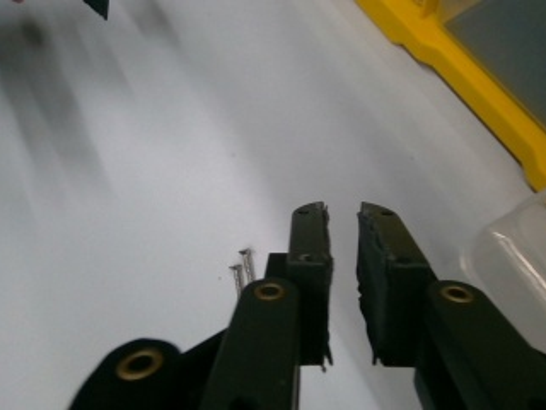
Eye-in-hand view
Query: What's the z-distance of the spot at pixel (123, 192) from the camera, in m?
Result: About 0.232 m.
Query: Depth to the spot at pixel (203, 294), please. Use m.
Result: About 0.202 m.
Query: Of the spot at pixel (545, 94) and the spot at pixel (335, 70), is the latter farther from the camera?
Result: Yes.
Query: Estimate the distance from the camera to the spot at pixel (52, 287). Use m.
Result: About 0.220 m.
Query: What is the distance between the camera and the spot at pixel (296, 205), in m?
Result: About 0.209 m.
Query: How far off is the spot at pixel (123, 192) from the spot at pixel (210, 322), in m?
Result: About 0.096 m.
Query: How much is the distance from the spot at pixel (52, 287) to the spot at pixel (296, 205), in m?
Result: About 0.145 m.
